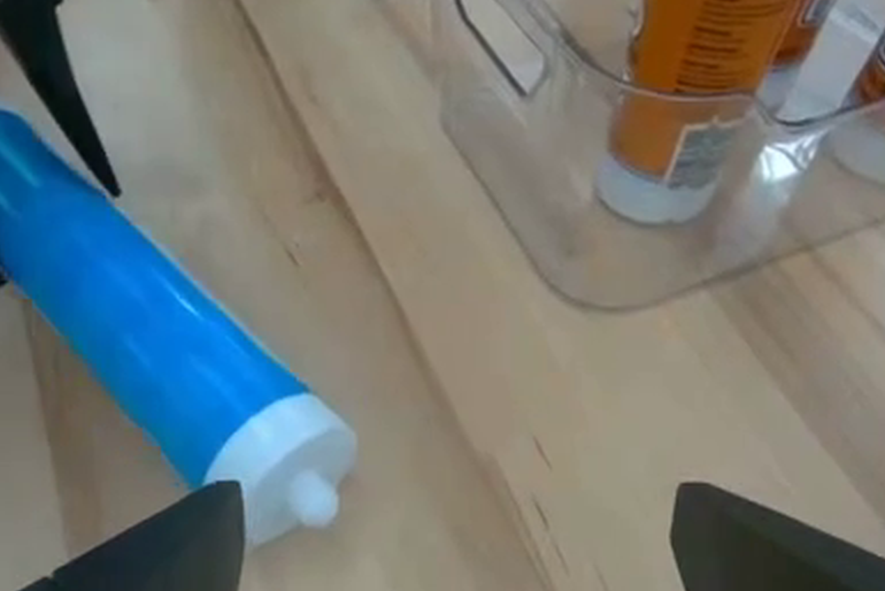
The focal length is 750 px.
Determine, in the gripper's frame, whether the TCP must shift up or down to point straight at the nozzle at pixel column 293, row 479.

Down.

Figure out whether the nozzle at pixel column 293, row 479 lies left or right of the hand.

Left.

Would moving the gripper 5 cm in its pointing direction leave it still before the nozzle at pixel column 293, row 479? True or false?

True.

